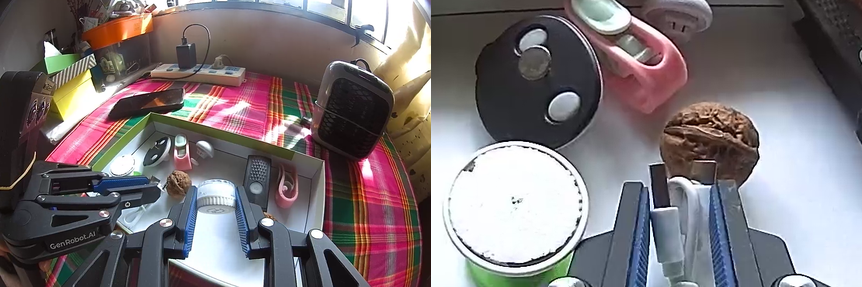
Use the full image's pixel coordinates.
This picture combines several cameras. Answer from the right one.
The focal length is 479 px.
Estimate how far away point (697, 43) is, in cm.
19.0
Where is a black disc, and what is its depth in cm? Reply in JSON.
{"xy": [537, 81], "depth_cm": 13.9}
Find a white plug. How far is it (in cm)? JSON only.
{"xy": [677, 8], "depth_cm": 16.9}
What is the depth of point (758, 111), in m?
0.178
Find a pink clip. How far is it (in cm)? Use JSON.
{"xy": [638, 58], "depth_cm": 15.6}
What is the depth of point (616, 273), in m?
0.084
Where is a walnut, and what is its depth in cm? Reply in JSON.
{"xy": [710, 132], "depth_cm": 13.9}
